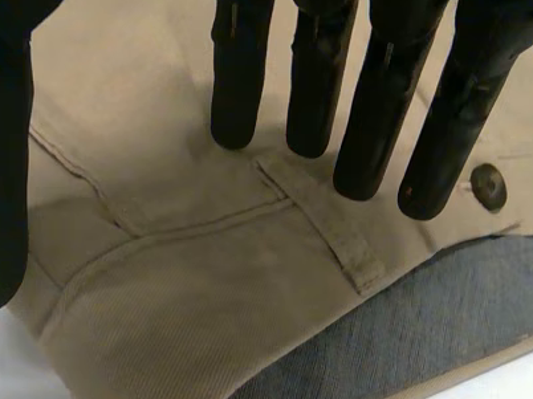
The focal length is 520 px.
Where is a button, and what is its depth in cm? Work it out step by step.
Position in the image: (489, 184)
Edge pixels: (478, 166), (500, 209)
Apparent size = √((500 - 478)² + (209 - 166)²) = 48 px
Physical size ≈ 1.8 cm
Distance = focal length · physical size / apparent size = 520 · 1.8 / 48 = 19.5 cm
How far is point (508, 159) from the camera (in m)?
0.21
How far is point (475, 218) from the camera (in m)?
0.18
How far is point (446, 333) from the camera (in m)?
0.16
